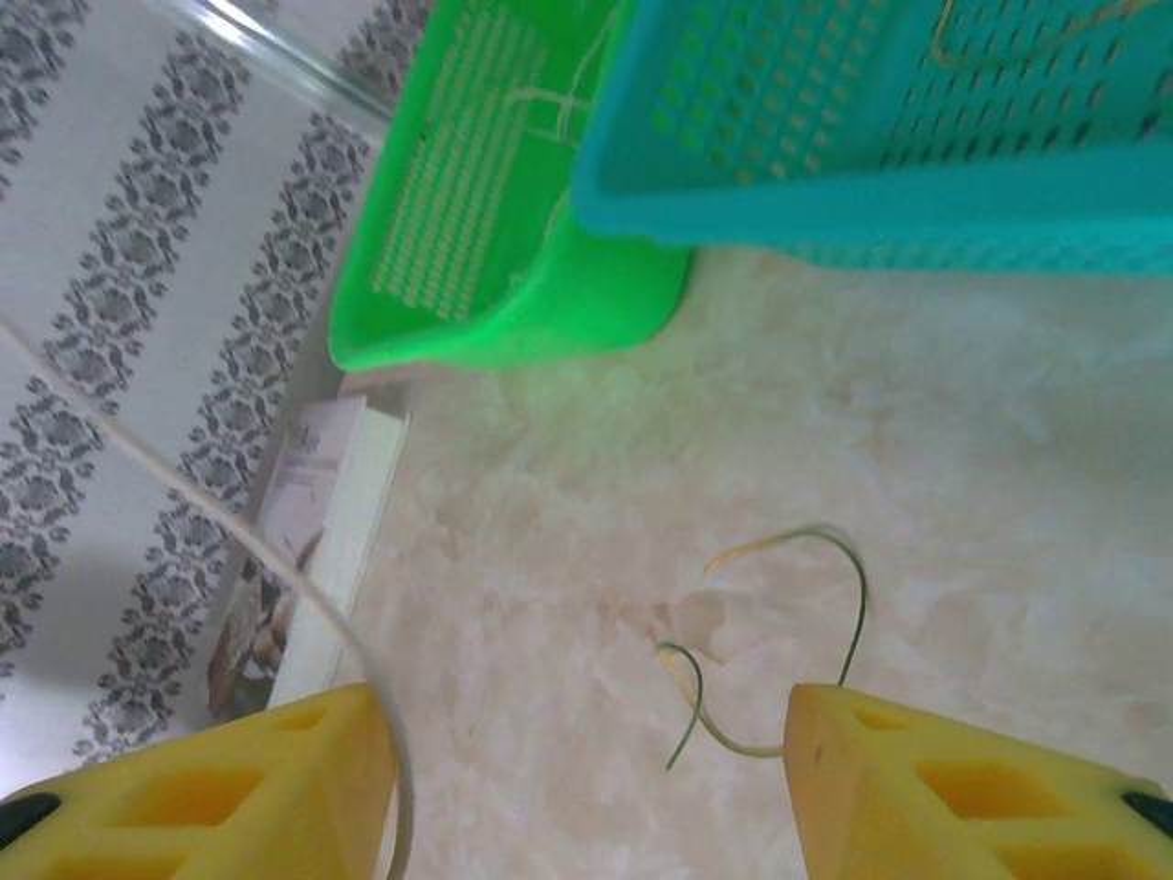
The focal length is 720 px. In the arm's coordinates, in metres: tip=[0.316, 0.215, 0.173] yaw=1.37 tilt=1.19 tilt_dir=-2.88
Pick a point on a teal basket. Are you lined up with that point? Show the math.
Teal basket: at (809, 129)
Where the gripper would land if it went straight down: (1054, 788)
Error right in the image ≈ -0.004 m
Error up in the image ≈ 0.242 m
Image right, in the arm's axes = (cos(yaw), sin(yaw)) = (cos(1.37), sin(1.37)) = (0.199, 0.980)
Image up, in the arm's axes = (-sin(yaw), cos(yaw)) = (-0.980, 0.199)
Move = error right × image right + error up × image up = -0.004 × (0.199, 0.980) + 0.242 × (-0.980, 0.199) = (-0.238, 0.044) m
Goal = tip + move = (0.316, 0.215) + (-0.238, 0.044) = (0.078, 0.259) m
Length of the move = √((-0.238)² + 0.044²) = 0.242 m
Lined up (within 0.02 m)? 0.242 ≥ 0.02, so no
